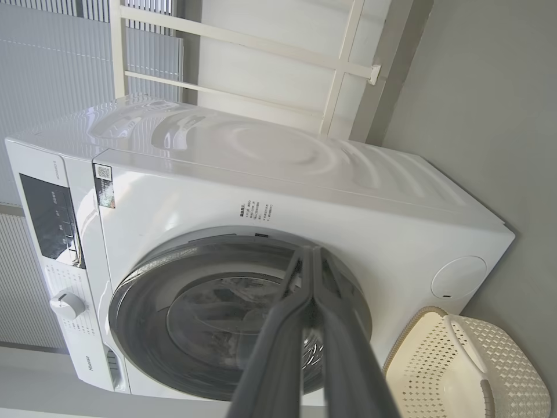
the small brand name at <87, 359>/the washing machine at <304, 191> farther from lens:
The small brand name
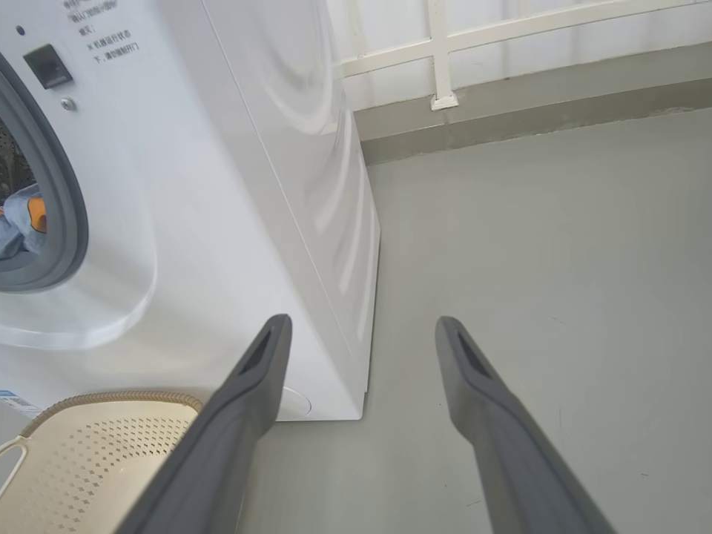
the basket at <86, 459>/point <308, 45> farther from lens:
The basket at <86, 459>
